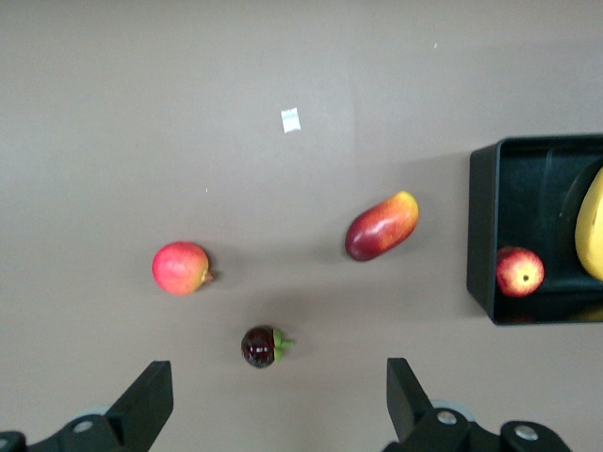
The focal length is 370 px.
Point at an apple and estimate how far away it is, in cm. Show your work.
Location: (520, 267)
Opposite edges: (520, 247), (520, 297)
Apparent span = 297 - 247 = 50 px
Physical span ~ 7.0 cm
Depth = focal length * physical span / apparent span = 370 * 7.0 / 50 = 51.8 cm
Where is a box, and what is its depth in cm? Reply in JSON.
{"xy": [529, 183], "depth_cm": 54.1}
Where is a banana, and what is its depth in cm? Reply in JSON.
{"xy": [589, 223], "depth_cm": 52.2}
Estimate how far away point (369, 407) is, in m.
0.605
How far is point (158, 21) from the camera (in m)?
0.514
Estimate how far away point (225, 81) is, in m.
0.525
